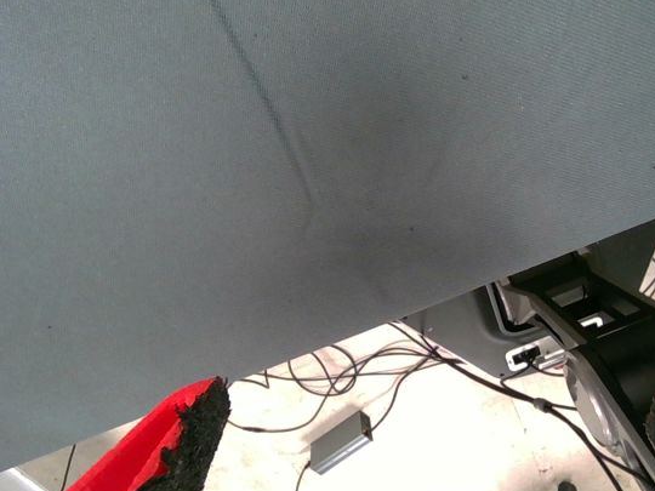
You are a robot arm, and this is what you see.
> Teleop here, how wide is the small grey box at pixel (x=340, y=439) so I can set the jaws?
about 9.4cm
